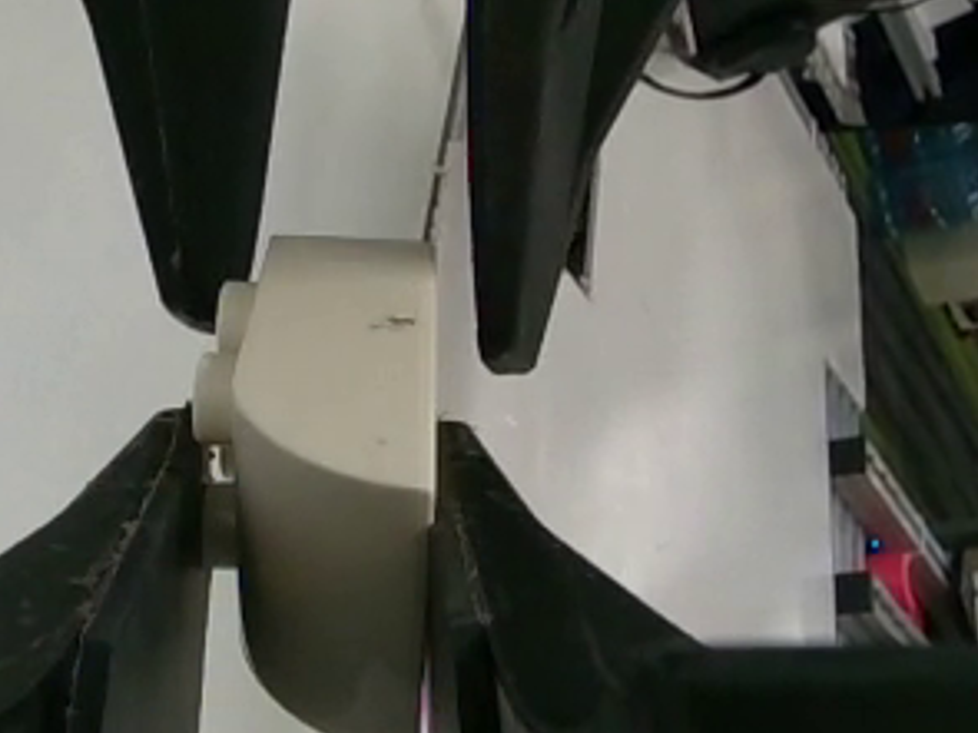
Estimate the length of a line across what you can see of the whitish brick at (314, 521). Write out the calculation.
Actual size ≈ 5.2 cm
Endpoints: (314, 237), (314, 728)
Size in pixels = 728 − 237 = 491 px
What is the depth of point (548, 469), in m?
0.57
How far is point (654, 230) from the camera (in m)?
0.75
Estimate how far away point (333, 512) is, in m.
0.12
